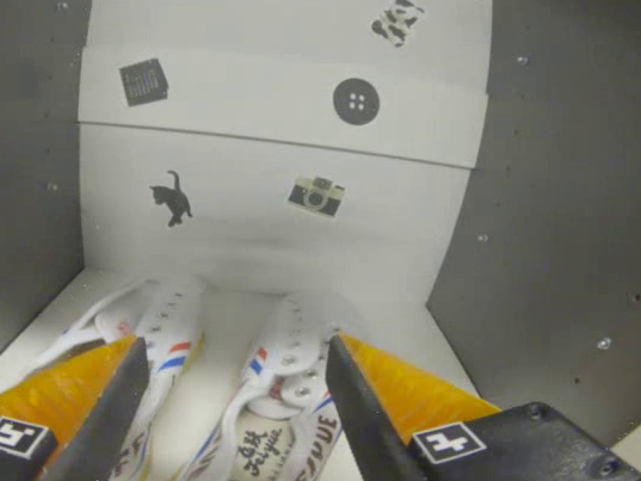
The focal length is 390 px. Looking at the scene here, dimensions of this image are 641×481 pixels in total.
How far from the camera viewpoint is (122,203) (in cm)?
29.6

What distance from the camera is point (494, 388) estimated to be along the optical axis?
0.250 meters

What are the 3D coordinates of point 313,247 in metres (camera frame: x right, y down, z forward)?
(-0.006, 0.007, 0.334)

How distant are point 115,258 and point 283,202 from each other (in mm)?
168

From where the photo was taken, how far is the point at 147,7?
8.99 inches

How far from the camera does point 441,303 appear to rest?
1.173 ft

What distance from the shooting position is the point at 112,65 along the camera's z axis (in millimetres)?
244

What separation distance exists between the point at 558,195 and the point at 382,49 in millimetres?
185

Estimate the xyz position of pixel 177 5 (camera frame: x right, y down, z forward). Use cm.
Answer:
(-10.4, -21.1, 23.2)

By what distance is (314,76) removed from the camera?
0.273 m

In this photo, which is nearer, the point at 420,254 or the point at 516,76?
the point at 516,76

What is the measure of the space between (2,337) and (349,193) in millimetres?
299

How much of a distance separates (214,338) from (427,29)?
0.336m

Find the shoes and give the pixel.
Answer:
(271, 467)

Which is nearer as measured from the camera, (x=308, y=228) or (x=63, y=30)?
(x=63, y=30)

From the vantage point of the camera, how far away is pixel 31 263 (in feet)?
0.745

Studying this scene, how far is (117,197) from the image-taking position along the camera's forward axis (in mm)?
293

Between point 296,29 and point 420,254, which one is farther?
point 420,254
